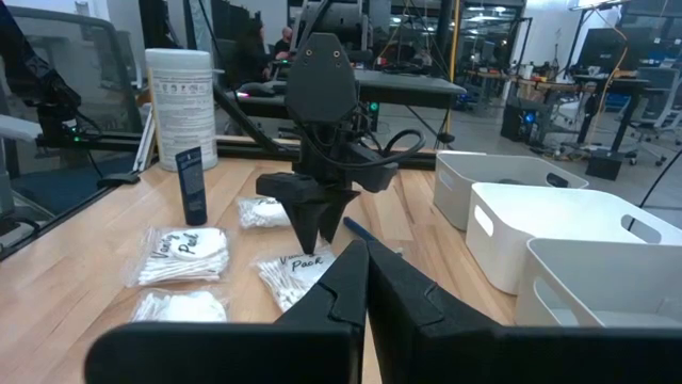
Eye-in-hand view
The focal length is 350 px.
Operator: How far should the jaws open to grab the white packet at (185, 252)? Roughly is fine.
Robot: roughly 9 centimeters
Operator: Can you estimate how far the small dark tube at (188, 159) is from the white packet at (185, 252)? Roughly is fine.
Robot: roughly 13 centimeters
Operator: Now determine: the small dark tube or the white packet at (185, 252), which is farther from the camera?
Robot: the small dark tube
